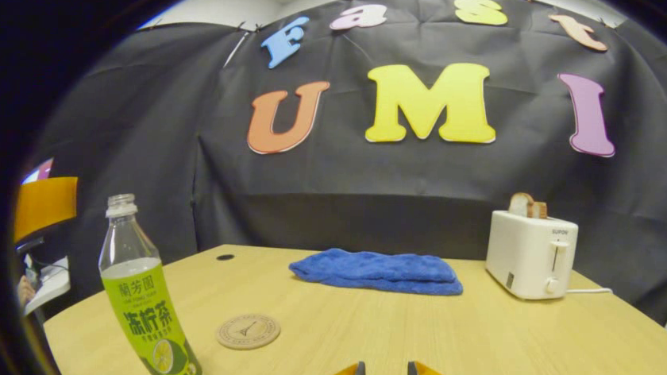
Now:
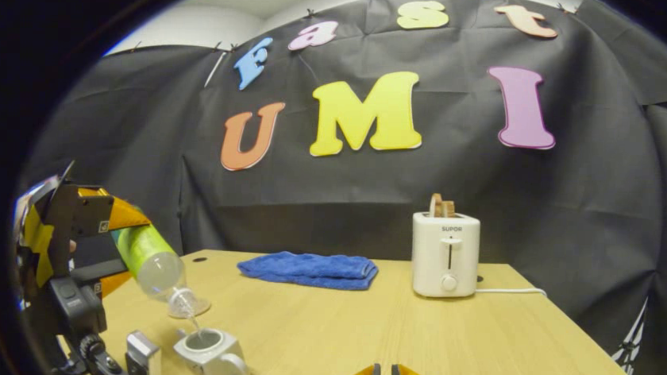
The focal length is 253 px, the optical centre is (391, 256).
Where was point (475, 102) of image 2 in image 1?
[545, 105]
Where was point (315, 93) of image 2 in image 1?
[370, 74]
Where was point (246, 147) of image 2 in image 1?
[281, 128]
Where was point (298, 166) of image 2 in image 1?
[350, 152]
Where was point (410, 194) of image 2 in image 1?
[484, 190]
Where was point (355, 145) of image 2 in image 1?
[421, 134]
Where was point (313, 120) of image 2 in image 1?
[368, 102]
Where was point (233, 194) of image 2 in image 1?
[264, 180]
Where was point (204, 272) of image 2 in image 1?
[238, 274]
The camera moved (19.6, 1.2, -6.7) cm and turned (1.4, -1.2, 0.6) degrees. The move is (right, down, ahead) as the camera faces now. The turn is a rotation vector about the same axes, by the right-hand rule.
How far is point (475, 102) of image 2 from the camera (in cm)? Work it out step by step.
In image 1: (545, 105)
Lens distortion: too large to triangulate
Depth by eye ≈ 53.9 cm
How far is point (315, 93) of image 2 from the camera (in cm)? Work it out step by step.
In image 1: (370, 74)
Lens distortion: too large to triangulate
Depth by eye ≈ 65.6 cm
